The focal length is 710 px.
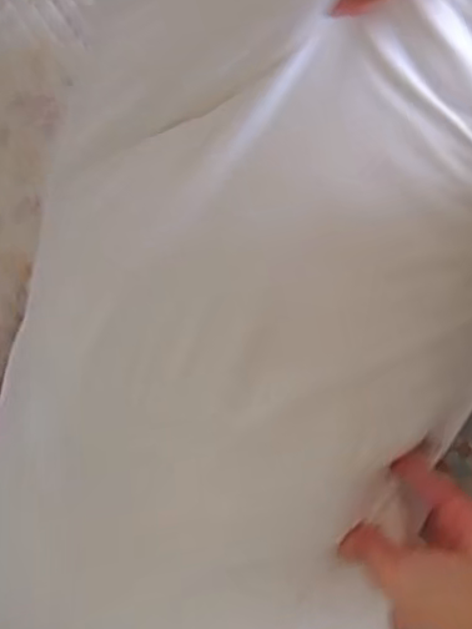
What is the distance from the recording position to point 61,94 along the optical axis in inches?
23.84

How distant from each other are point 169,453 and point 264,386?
6.8 centimetres

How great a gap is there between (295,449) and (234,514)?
0.05m

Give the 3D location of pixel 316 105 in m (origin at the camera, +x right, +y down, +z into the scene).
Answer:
(0.049, -0.128, 0.418)

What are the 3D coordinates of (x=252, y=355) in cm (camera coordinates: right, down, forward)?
(1.2, 2.1, 45.0)

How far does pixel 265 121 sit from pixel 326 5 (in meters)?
0.08

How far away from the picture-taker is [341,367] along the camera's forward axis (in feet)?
1.46

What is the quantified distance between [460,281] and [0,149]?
405mm

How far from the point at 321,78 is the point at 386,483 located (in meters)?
0.26

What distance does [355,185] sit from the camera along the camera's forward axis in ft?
1.42

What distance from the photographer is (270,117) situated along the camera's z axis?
42.1cm

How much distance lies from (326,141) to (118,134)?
0.14 m

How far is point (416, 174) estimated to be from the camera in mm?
429

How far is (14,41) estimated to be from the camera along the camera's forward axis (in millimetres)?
629

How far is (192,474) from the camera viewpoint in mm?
458

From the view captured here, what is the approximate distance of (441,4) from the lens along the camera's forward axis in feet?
1.29

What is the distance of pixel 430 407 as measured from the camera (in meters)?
0.46

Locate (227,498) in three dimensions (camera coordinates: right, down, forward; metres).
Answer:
(-0.001, 0.102, 0.455)
